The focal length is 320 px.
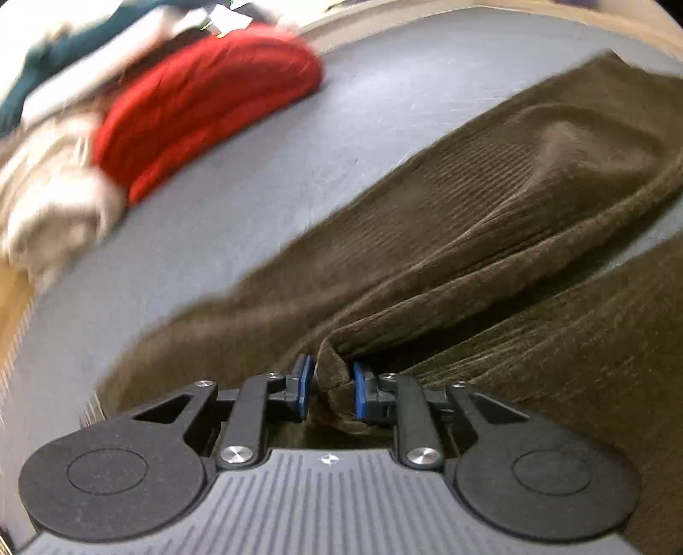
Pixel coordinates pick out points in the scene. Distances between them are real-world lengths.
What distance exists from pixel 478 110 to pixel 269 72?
46.9 centimetres

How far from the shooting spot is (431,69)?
0.503 metres

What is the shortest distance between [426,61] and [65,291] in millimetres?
1114

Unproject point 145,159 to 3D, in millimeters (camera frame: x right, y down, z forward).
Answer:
(-493, -330, 653)

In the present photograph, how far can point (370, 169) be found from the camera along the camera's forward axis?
0.339 meters

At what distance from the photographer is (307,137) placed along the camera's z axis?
0.484 meters

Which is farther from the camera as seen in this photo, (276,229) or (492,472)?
(276,229)

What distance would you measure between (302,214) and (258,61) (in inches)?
18.50

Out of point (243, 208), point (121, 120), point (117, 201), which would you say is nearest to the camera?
point (243, 208)

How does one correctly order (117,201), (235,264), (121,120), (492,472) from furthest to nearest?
1. (117,201)
2. (121,120)
3. (235,264)
4. (492,472)

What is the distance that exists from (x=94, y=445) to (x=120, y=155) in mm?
836

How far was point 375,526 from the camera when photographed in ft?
0.137

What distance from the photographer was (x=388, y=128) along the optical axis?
1.277 feet

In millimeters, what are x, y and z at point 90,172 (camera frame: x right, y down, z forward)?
(-668, -312, 616)

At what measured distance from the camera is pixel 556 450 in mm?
53

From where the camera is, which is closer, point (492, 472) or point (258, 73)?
point (492, 472)

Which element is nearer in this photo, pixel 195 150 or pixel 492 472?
pixel 492 472

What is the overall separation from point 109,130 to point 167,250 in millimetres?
462

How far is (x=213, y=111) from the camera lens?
0.610 m

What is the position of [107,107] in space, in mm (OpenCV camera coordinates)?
(-634, -497, 590)

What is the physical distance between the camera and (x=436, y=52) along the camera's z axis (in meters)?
0.581

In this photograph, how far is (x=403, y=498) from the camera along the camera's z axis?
4.8 cm

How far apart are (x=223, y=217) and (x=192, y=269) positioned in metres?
0.095
